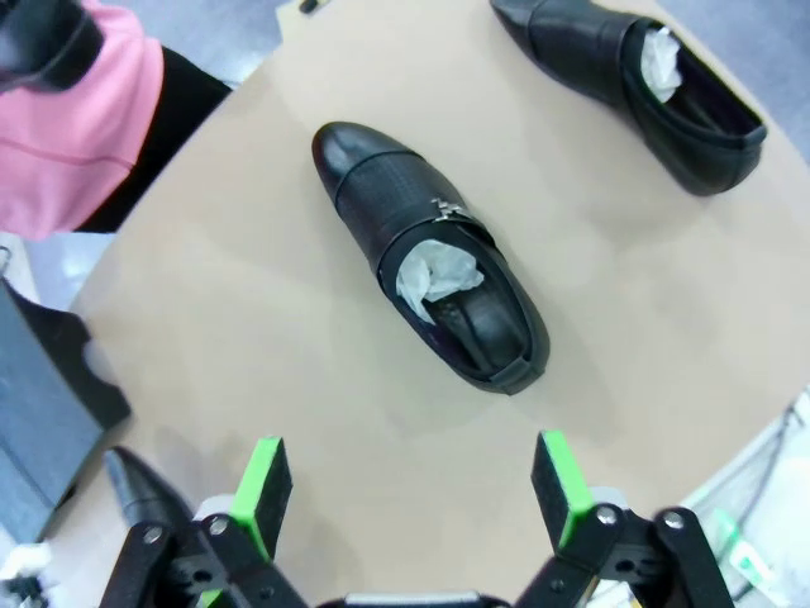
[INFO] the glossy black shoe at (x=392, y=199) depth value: 0.325 m.
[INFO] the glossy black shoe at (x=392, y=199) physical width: 0.078 m.
